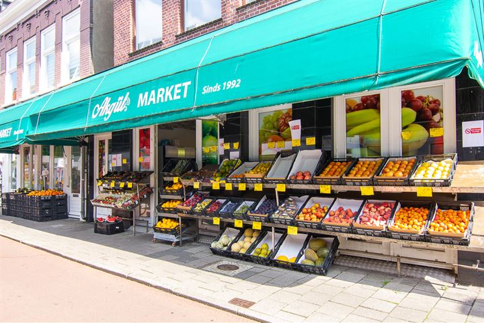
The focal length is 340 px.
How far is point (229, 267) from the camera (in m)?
6.223
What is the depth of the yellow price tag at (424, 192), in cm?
486.5
